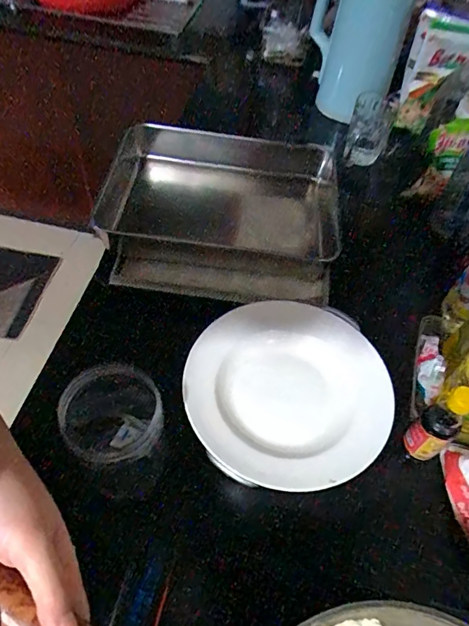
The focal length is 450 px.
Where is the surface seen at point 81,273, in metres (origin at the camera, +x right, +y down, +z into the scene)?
(-0.633, -0.163, 1.844)

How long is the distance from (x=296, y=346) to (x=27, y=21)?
1.526 m

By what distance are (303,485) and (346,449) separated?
0.202ft

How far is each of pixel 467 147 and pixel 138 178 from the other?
1.936 ft

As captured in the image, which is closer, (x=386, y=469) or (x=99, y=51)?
(x=386, y=469)

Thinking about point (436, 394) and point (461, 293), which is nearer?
point (436, 394)

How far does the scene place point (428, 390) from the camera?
1.847ft

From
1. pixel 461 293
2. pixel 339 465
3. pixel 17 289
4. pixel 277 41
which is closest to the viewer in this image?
pixel 339 465

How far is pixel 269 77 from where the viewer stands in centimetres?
139.0

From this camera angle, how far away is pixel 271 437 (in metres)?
0.460

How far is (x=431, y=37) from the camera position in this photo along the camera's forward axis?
91.0 cm

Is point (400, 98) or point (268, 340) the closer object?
point (268, 340)

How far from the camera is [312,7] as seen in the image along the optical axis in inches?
44.39

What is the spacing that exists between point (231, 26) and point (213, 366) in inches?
64.83

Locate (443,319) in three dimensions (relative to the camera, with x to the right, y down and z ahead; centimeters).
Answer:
(31.0, 1.0, 66.3)

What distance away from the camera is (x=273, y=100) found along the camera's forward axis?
1.424 metres

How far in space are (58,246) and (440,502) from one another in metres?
1.694

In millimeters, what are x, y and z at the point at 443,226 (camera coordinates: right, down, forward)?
(394, -163, 844)

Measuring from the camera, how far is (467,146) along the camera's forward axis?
0.735 meters

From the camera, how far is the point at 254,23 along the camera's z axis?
5.109 feet

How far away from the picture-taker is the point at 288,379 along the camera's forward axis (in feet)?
1.663

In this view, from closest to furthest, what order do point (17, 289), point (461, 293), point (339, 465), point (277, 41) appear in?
1. point (339, 465)
2. point (461, 293)
3. point (277, 41)
4. point (17, 289)

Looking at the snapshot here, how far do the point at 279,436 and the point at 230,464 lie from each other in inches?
2.78
